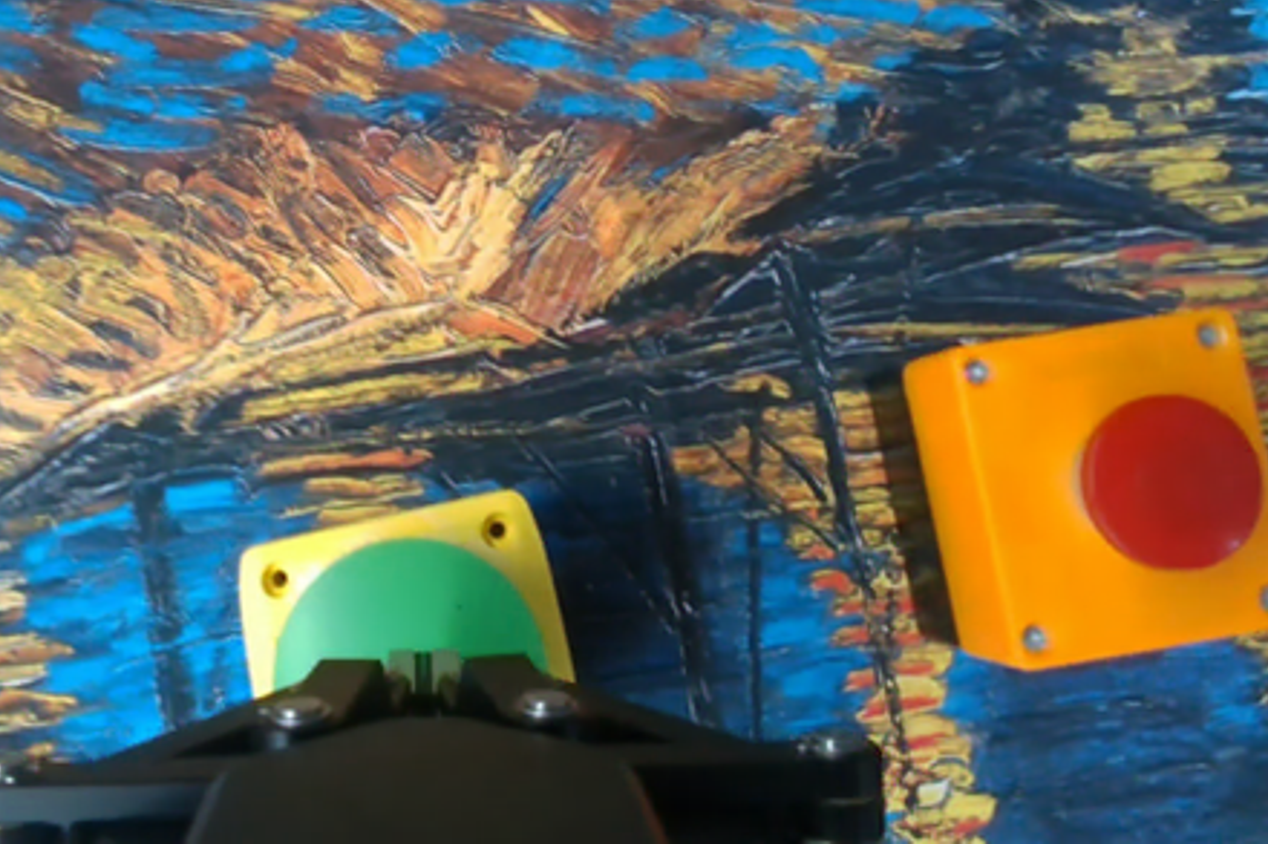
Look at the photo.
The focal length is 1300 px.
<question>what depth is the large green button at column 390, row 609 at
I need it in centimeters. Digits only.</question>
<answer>27.8</answer>
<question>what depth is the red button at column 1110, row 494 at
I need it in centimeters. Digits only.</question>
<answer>29.0</answer>
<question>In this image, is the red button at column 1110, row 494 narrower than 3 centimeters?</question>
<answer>No</answer>
